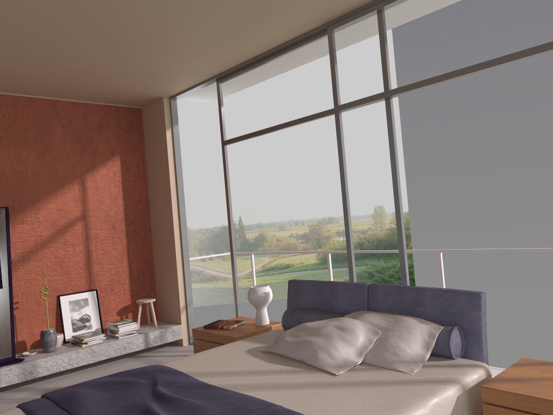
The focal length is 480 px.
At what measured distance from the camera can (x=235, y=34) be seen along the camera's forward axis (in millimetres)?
4266

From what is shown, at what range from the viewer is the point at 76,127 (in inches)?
232

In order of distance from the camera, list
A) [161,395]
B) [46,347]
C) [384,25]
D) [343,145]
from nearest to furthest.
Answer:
[161,395] → [384,25] → [343,145] → [46,347]

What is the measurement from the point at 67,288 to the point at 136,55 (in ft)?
9.42

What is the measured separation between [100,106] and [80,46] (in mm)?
1954

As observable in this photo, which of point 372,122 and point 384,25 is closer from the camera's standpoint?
point 384,25

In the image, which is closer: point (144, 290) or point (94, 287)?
point (94, 287)

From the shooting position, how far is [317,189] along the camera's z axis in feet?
76.3

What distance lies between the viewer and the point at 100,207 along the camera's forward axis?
6012 millimetres

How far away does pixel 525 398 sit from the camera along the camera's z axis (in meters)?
2.25

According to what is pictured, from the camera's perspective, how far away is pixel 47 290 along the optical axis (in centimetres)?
552

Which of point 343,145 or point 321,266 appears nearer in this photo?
point 343,145

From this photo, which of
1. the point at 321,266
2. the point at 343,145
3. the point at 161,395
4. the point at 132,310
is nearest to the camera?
the point at 161,395

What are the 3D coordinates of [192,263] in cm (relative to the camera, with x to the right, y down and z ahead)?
(-400, 269, 2279)

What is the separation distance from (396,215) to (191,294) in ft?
10.6

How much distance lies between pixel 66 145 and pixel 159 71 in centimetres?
162

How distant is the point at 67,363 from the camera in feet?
16.6

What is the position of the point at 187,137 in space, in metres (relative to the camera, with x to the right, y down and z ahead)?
(-4.26, -3.35, 22.95)

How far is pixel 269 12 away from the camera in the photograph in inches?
153

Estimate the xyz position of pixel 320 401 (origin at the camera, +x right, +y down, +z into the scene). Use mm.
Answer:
(218, 959, 2372)

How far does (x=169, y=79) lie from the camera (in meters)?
5.39

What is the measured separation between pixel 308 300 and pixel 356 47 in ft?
71.4

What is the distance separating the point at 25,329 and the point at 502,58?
5.34 metres
